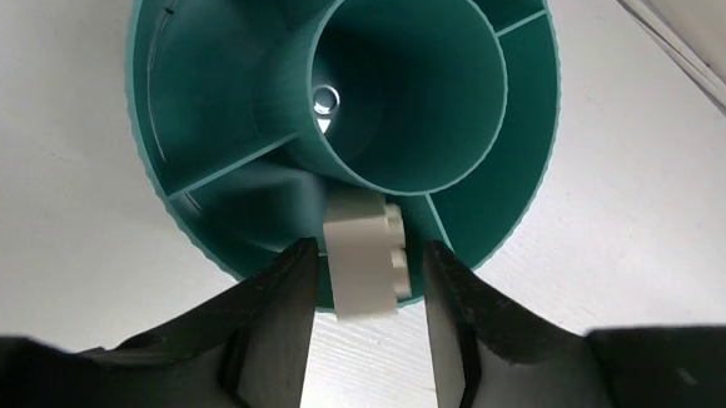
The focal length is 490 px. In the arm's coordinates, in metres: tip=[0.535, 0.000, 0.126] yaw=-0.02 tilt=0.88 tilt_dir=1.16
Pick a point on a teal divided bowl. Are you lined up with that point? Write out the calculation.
Teal divided bowl: at (431, 103)
Spot straight below the gripper: (367, 248)
Offset right in the picture ≈ 0.038 m
Offset up in the picture ≈ 0.047 m
Picture right, in the arm's axes = (cos(yaw), sin(yaw)) = (cos(-0.02), sin(-0.02)) = (1.000, -0.020)
Picture up, in the arm's axes = (-sin(yaw), cos(yaw)) = (0.020, 1.000)
Move = offset right * picture right + offset up * picture up = 0.038 * (1.000, -0.020) + 0.047 * (0.020, 1.000) = (0.039, 0.046) m
Target = tip + move = (0.535, 0.000) + (0.039, 0.046) = (0.574, 0.046) m
Distance to move = sqrt(0.039^2 + 0.046^2) = 0.060 m
Lined up (within 0.02 m)? 0.060 >= 0.02, so no
